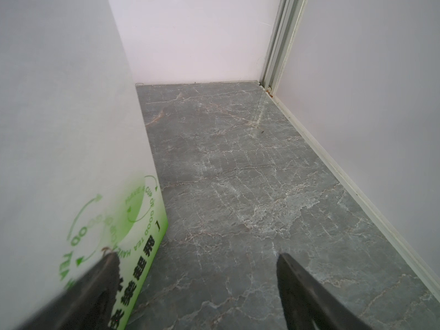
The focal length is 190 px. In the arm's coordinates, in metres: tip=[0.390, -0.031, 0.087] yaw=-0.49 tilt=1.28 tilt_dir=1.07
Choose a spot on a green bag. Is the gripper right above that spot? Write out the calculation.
Green bag: pixel (16, 143)
Going straight down, the gripper lands at: (195, 302)
Gap right in the image ≈ -0.053 m
Gap up in the image ≈ 0.007 m
Image right, in the arm's axes = (cos(yaw), sin(yaw)) = (cos(-0.49), sin(-0.49)) = (0.882, -0.471)
Image up, in the arm's axes = (-sin(yaw), cos(yaw)) = (0.471, 0.882)
Move = gap right × image right + gap up × image up = -0.053 × (0.882, -0.471) + 0.007 × (0.471, 0.882) = (-0.043, 0.031) m
Goal = tip + move = (0.390, -0.031) + (-0.043, 0.031) = (0.347, 0.000) m
Distance to move = √((-0.043)² + 0.031²) = 0.053 m
Lined up (within 0.02 m)? 0.053 ≥ 0.02, so no
